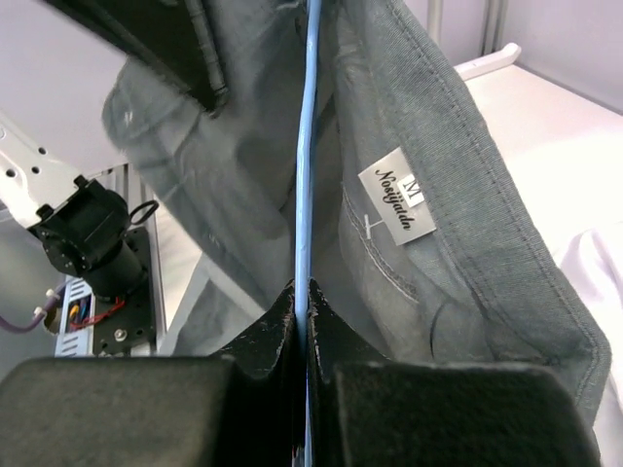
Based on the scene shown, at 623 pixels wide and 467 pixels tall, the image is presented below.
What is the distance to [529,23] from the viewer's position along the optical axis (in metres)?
0.692

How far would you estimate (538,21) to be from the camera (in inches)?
26.43

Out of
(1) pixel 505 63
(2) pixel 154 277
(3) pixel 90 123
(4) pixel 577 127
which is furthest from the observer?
(1) pixel 505 63

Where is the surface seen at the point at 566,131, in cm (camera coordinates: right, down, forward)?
(37.7, -15.6, 55.9)

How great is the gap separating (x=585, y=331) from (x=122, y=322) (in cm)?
45.8

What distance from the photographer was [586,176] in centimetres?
49.0

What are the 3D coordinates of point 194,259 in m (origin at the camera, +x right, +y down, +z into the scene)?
(-0.156, 0.030, 0.507)

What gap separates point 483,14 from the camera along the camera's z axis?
751 mm

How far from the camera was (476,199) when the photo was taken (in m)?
0.118

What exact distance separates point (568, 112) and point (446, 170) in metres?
0.616

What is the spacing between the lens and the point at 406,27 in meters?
0.112

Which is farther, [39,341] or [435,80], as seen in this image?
[39,341]

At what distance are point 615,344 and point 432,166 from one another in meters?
0.291

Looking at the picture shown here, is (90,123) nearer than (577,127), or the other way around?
(577,127)

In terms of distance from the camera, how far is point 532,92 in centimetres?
64.5

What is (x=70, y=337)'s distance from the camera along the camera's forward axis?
1.473ft

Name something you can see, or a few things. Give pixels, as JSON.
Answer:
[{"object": "hanger wire", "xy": [303, 195]}]

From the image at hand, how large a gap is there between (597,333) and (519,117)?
0.598 meters
